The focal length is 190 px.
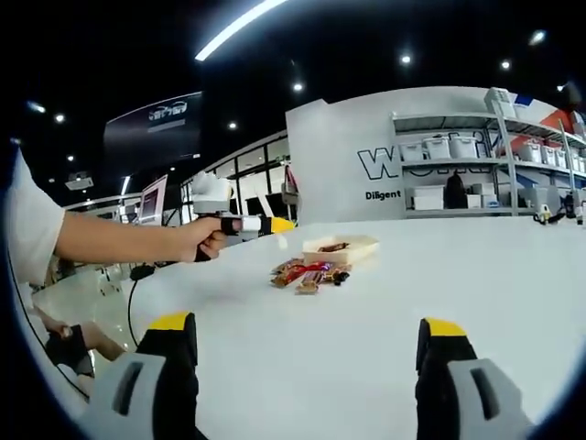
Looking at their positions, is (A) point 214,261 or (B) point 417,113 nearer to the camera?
(A) point 214,261

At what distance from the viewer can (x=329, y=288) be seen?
317mm

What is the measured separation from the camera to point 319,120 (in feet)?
8.607

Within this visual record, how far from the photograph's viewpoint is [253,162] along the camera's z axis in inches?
158.68

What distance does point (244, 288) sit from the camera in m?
0.356

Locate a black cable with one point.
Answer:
(129, 308)

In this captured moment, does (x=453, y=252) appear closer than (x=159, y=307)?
No

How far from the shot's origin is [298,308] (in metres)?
0.262

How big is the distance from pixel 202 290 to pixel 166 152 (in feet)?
2.238

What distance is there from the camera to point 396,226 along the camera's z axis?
0.809m

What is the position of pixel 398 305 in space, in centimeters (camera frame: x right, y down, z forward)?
(12.7, 9.8, 22.3)

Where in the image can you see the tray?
(357, 249)

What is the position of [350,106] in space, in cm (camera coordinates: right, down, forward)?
(72.1, -193.7, 247.2)

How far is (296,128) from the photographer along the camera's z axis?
2805mm

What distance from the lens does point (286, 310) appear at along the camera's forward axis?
0.260 m

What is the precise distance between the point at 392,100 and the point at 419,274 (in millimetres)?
2949

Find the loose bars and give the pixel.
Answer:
(313, 269)

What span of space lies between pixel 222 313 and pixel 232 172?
4.652 m

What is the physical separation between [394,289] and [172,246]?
35.8 cm

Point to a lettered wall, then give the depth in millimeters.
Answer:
(394, 165), 2377 millimeters

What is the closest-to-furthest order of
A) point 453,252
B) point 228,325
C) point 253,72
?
1. point 228,325
2. point 453,252
3. point 253,72
